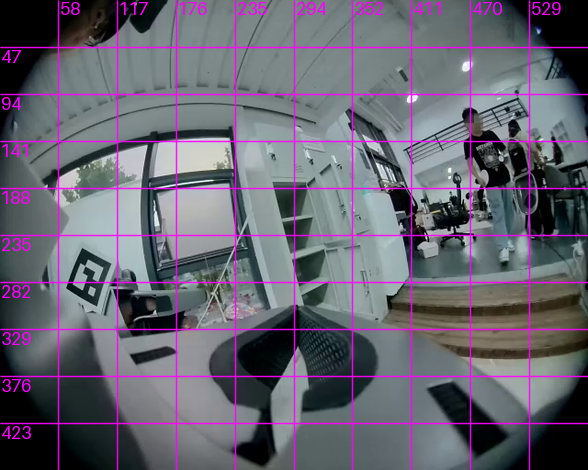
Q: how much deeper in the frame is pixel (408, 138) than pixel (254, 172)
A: The gap is 3073 millimeters.
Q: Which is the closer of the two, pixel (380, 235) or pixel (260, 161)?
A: Pixel (260, 161) is closer to the camera.
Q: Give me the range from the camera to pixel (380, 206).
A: Approximately 1322 millimeters.
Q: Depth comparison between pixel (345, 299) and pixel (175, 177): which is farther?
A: It's pixel (175, 177).
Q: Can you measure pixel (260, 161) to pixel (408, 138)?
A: Looks like 6839 millimeters.
